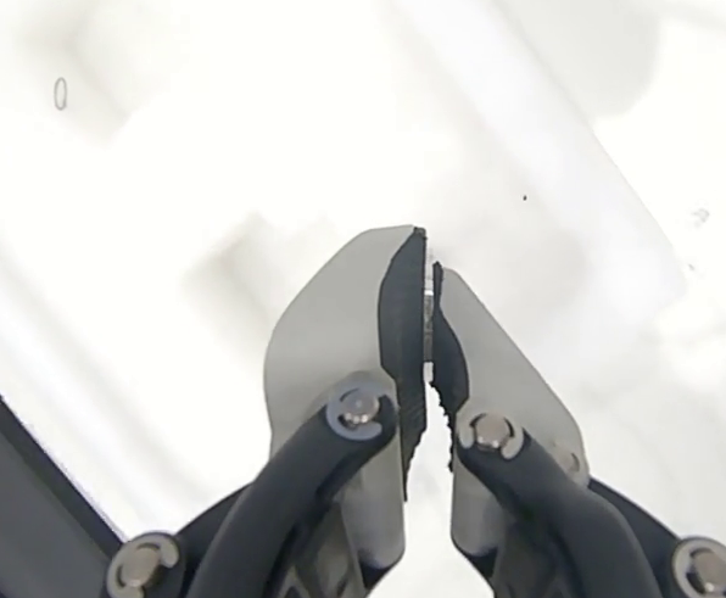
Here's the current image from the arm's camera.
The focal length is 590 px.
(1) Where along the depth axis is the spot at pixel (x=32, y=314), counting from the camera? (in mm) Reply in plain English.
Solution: Somewhere near 214 millimeters.
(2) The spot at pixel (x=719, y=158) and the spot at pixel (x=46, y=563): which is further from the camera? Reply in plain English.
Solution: The spot at pixel (x=46, y=563) is the more distant one.
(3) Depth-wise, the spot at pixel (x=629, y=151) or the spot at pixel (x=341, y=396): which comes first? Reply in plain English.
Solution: The spot at pixel (x=341, y=396).
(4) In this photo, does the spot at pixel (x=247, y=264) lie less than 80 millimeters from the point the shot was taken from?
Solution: no
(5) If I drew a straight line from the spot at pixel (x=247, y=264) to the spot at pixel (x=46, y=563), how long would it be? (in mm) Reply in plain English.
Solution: They're about 724 millimeters apart.
